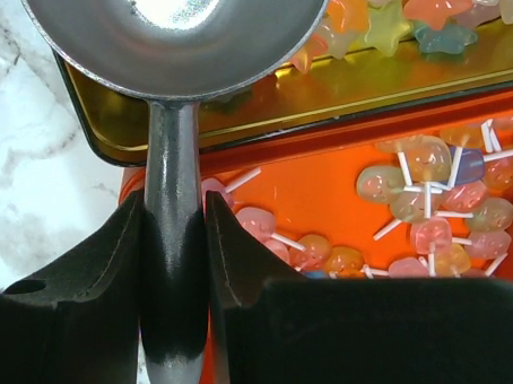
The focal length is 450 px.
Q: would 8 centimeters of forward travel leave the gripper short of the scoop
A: no
